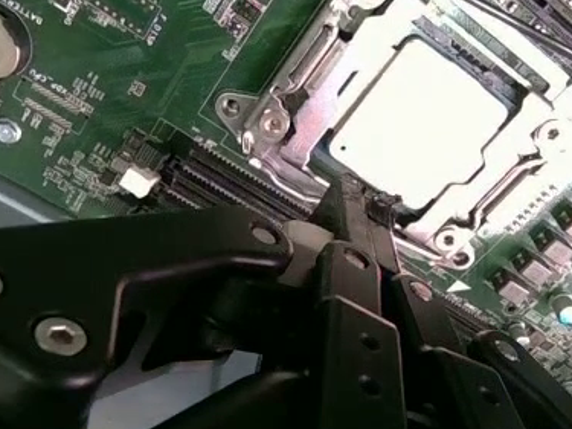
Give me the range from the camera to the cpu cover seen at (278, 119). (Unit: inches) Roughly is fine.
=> Roughly 7 in.
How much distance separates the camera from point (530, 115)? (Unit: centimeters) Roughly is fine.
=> Roughly 17 cm from the viewpoint.
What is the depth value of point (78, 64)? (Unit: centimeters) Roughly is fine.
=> It's 18 cm away.
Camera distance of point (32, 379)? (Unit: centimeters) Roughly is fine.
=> I'd estimate 7 cm.
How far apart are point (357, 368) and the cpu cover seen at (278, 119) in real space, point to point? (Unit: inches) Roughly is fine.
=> About 4 in, straight-line.
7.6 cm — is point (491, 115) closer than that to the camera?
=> no
